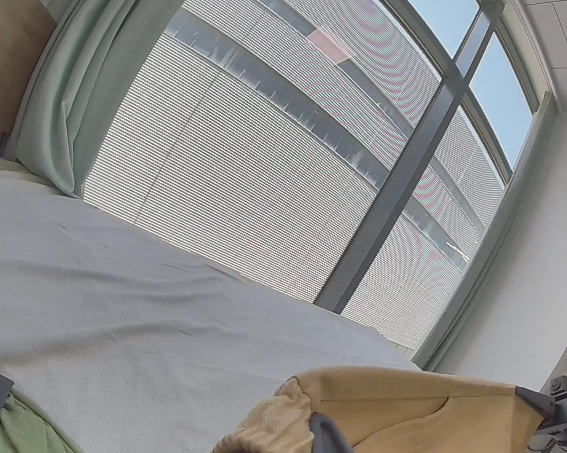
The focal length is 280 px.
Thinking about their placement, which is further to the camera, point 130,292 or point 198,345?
point 130,292

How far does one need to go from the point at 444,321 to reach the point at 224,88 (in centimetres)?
194.3

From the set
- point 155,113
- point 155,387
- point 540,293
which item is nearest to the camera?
point 155,387

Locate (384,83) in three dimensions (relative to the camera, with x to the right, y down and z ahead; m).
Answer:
(0.533, -0.790, 1.394)

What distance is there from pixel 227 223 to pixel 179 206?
213mm

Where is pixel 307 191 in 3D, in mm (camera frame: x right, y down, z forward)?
(113, -169, 1339)

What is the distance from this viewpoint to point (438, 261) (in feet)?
5.583

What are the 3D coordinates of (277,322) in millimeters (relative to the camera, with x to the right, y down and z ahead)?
(-20, 285, 797)

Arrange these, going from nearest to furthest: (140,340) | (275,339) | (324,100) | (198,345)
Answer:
(140,340) → (198,345) → (275,339) → (324,100)

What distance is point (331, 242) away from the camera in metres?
1.472

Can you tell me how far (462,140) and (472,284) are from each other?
100.3 centimetres

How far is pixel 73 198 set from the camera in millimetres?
807

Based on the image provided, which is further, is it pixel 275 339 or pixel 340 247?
pixel 340 247

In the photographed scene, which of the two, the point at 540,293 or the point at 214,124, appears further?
the point at 540,293

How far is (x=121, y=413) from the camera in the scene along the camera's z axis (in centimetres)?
23.0

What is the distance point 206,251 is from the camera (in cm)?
118.2

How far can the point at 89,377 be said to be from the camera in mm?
247

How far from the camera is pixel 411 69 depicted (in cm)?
145.2

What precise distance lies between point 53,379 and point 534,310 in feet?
7.593

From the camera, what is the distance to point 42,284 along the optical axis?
0.337m

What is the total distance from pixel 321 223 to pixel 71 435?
1.323 m

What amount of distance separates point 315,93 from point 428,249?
3.768 feet

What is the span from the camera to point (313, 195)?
4.471 feet
